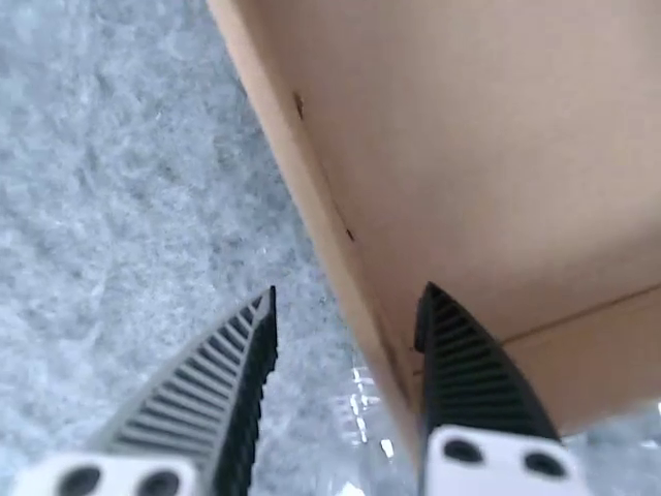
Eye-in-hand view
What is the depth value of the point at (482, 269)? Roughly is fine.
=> 157 mm.
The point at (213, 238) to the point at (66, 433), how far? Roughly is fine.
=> 91 mm.
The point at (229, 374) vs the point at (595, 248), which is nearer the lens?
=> The point at (229, 374).
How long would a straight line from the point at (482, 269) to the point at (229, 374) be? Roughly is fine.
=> 95 mm.
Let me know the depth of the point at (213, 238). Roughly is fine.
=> 154 mm.
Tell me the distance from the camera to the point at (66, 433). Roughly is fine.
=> 169 mm.
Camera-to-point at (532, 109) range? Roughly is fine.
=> 146 mm.
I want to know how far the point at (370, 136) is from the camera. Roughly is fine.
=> 151 mm.
